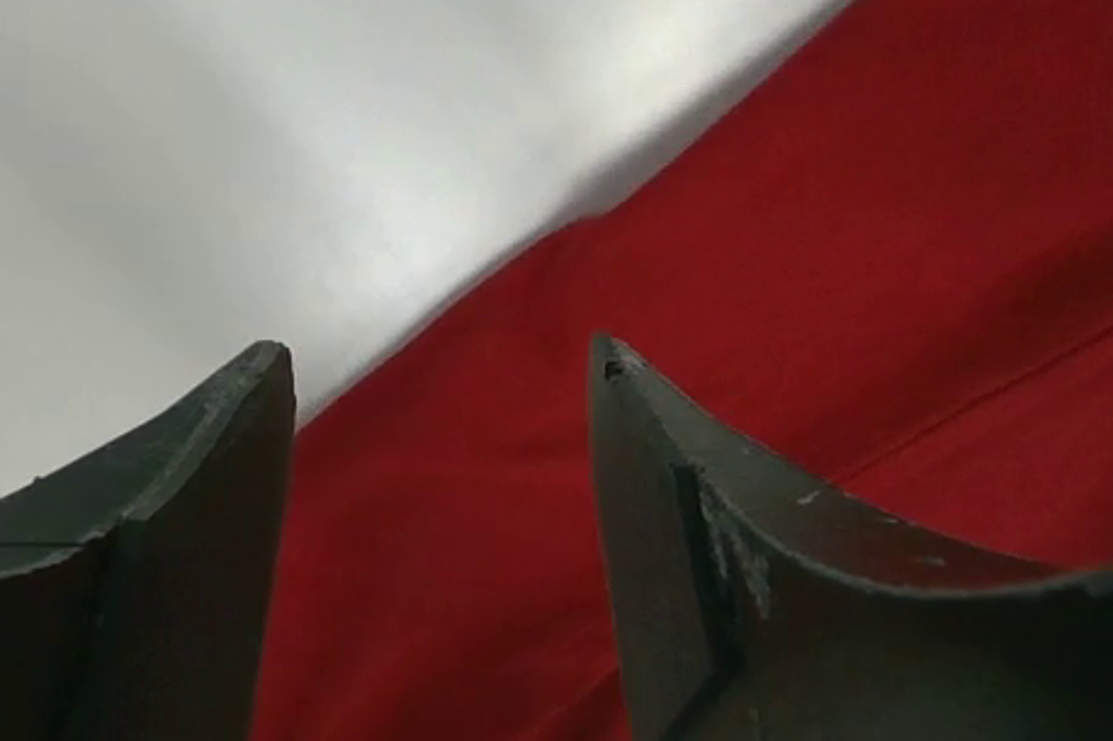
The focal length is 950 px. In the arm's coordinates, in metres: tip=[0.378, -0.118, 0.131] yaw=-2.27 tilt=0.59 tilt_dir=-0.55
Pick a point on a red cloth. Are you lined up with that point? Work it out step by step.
Red cloth: at (905, 217)
Going straight down, the gripper lands at: (483, 195)
Error right in the picture ≈ 0.109 m
Error up in the picture ≈ -0.004 m
Picture right, in the arm's axes = (cos(yaw), sin(yaw)) = (cos(-2.27), sin(-2.27)) = (-0.644, -0.765)
Picture up, in the arm's axes = (-sin(yaw), cos(yaw)) = (0.765, -0.644)
Move = error right × picture right + error up × picture up = 0.109 × (-0.644, -0.765) + (-0.004) × (0.765, -0.644) = (-0.073, -0.081) m
Target = tip + move = (0.378, -0.118) + (-0.073, -0.081) = (0.305, -0.199) m
Length of the move = √((-0.073)² + (-0.081)²) = 0.109 m
Lined up (within 0.02 m)? 0.109 ≥ 0.02, so no
